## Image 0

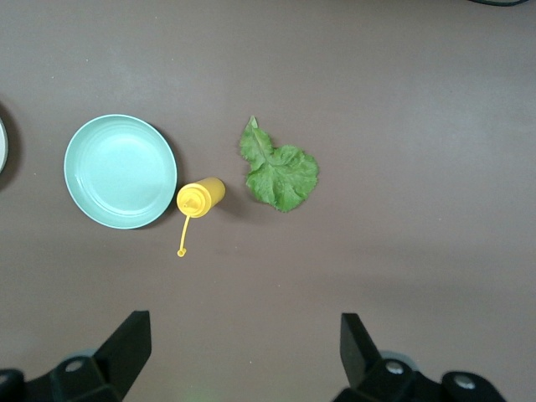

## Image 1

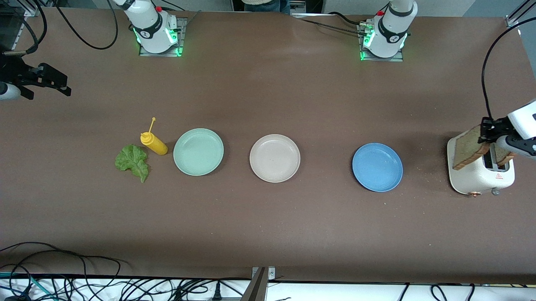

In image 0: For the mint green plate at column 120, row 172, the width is 19.8 centimeters.
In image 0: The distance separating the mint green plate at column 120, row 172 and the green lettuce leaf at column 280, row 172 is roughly 28.4 centimeters.
